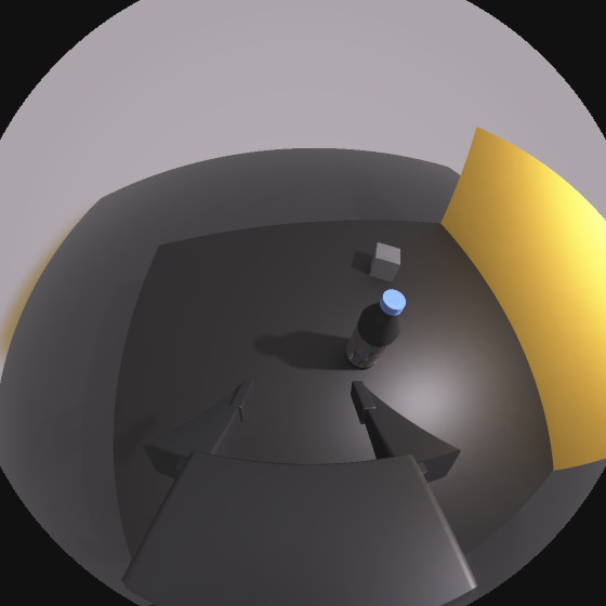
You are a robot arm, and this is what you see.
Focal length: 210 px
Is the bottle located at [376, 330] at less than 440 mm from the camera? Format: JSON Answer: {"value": true}
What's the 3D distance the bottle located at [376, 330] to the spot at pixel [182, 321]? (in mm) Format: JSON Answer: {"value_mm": 388}
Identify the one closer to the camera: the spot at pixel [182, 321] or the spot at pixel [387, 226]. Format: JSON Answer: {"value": "spot at pixel [182, 321]"}
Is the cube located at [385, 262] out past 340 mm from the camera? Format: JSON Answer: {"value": true}
